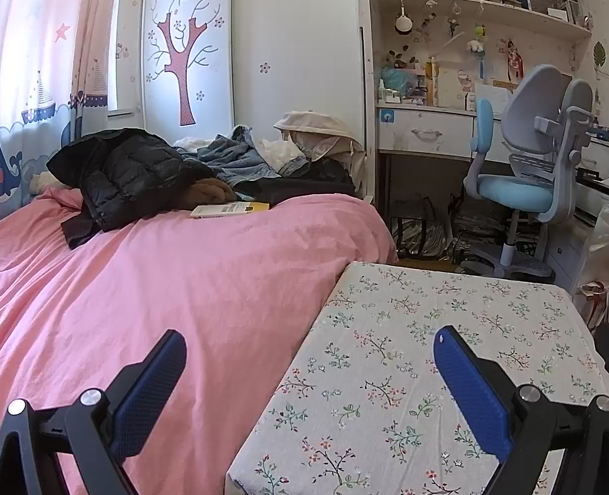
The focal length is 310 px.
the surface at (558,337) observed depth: 14.2 inches
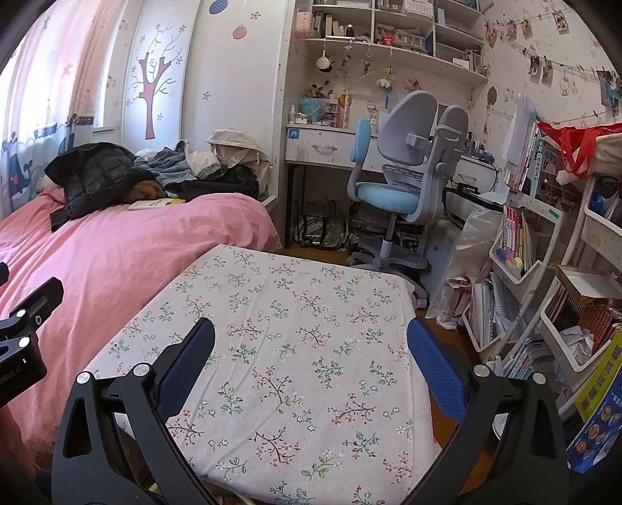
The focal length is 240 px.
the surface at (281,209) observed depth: 51.8 inches
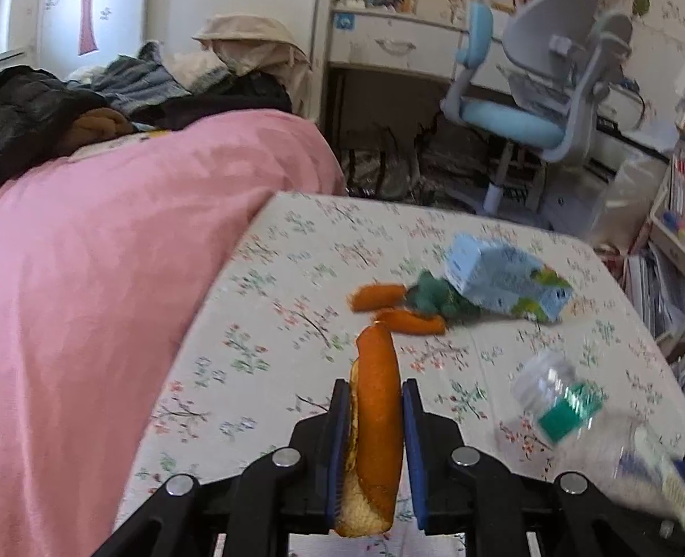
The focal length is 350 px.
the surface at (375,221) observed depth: 17.0 inches
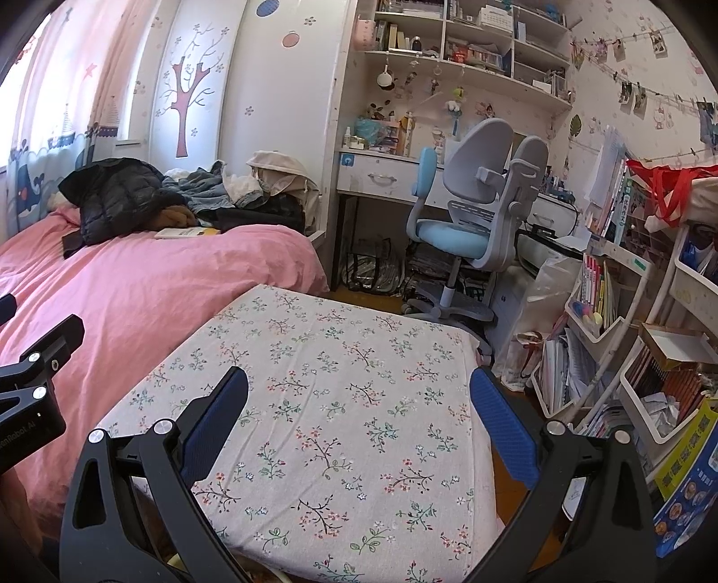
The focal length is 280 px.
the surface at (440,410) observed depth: 14.2 inches
